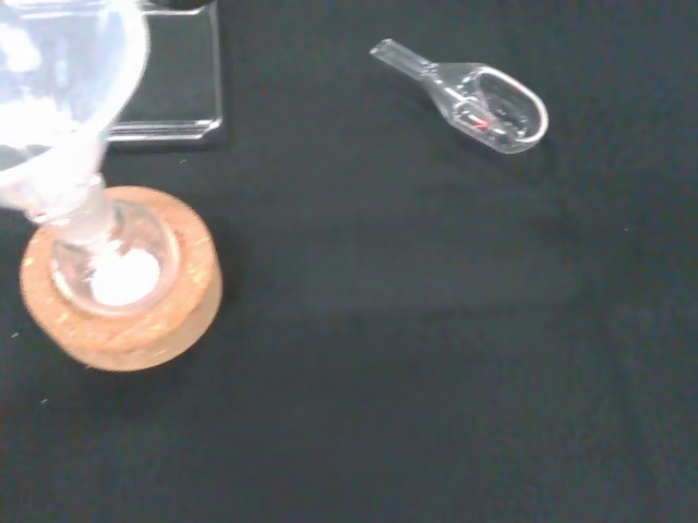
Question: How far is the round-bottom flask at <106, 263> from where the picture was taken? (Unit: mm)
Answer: around 271 millimeters

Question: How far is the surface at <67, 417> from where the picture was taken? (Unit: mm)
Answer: around 283 millimeters

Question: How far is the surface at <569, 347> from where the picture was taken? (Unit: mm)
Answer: around 318 millimeters

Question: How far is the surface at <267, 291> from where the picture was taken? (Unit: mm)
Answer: around 318 millimeters

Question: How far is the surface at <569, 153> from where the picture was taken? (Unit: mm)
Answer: around 371 millimeters

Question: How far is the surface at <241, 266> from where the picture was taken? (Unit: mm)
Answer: around 322 millimeters

